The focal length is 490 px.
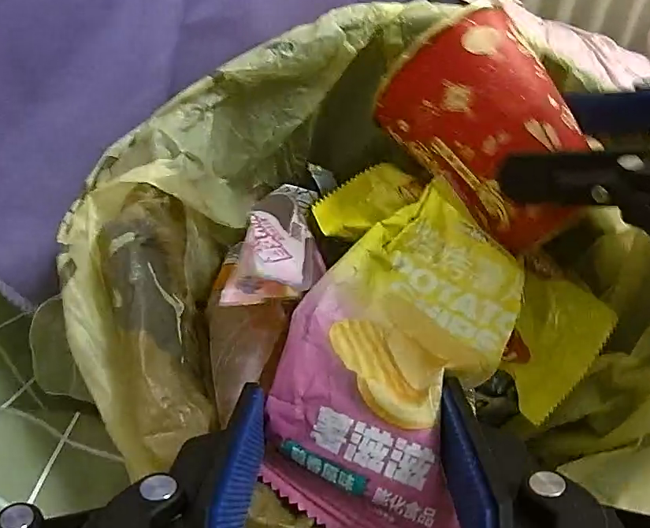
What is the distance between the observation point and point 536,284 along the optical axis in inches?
6.99

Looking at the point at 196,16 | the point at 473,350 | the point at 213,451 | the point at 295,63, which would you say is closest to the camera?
the point at 213,451

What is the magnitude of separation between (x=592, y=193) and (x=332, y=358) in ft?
0.291

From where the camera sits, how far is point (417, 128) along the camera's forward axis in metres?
0.169

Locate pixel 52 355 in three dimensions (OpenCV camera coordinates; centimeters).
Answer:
(-11.7, 3.8, 18.2)

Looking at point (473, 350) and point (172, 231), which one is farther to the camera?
point (172, 231)

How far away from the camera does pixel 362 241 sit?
0.458ft

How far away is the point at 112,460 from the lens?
0.187 meters

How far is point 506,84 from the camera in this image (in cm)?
14.9

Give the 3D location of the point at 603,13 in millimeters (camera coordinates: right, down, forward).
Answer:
(1064, -988, 1474)

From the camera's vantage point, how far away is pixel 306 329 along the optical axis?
0.118m

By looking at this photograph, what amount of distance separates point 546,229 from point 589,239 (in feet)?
0.142

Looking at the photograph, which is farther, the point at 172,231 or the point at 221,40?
the point at 221,40

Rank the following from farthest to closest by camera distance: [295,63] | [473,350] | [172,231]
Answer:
[295,63] → [172,231] → [473,350]

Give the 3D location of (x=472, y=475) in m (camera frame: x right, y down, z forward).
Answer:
(0.027, 0.039, 0.081)

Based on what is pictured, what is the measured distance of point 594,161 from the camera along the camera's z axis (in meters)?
0.126

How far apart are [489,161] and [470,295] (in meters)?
0.050

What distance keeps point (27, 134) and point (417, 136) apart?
15.2cm

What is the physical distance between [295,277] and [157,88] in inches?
4.28

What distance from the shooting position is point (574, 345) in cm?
16.4

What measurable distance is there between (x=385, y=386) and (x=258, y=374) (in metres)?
0.040

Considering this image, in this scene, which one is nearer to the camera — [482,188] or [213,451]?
[213,451]

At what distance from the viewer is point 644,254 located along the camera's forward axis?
0.546ft
